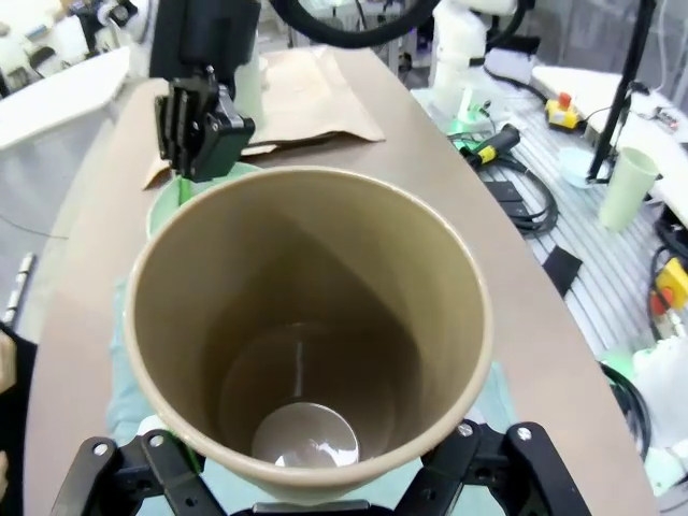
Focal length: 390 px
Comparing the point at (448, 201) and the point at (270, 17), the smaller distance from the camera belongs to the point at (448, 201).
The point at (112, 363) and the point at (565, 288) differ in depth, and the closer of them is the point at (112, 363).
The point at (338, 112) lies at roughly 61.8 cm from the camera.
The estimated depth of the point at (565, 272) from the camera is 56.0 cm.
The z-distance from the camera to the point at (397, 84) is 71.7 cm.
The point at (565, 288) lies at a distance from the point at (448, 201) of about 25.6 cm.
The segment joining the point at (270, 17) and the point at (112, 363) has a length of 480.6 cm.
